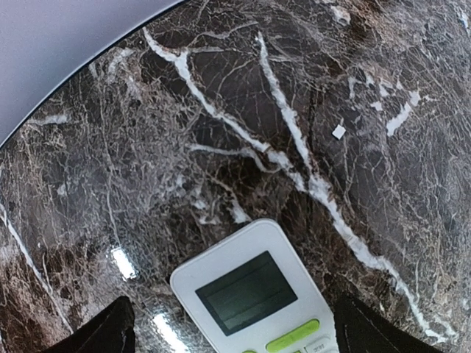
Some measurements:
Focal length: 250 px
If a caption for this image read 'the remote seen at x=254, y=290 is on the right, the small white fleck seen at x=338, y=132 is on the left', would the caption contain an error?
yes
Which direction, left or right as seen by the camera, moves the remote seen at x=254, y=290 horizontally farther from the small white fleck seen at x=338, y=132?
left
